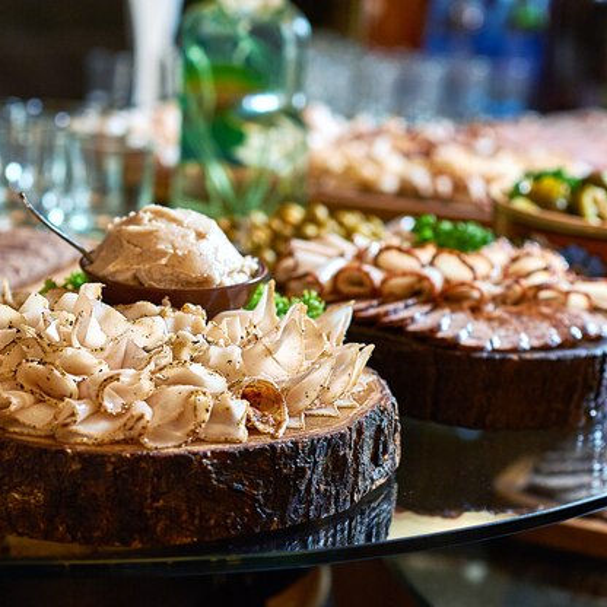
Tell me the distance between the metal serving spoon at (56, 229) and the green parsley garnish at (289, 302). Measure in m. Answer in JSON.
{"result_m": 0.17}
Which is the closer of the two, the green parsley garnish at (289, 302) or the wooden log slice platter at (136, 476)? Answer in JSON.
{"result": "wooden log slice platter"}
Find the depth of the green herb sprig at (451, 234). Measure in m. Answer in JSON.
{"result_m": 1.62}
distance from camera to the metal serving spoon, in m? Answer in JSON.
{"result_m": 1.36}
